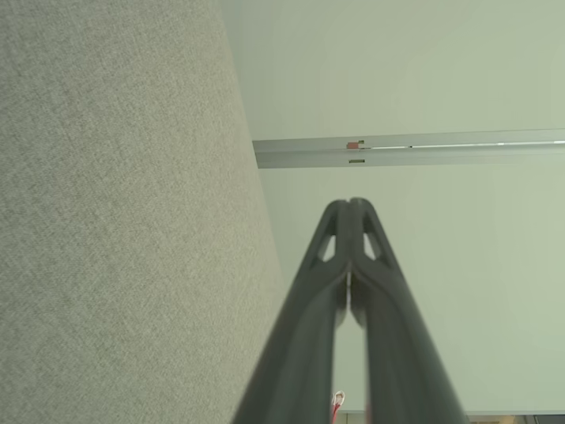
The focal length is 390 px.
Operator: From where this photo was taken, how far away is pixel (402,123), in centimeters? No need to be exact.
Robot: 74cm
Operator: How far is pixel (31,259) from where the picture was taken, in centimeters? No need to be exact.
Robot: 19cm
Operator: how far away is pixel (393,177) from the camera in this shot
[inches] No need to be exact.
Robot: 32in
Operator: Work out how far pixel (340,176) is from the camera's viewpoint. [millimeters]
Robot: 843mm
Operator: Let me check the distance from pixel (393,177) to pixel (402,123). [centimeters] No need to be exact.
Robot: 13cm
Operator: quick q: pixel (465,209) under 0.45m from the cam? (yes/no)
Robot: no
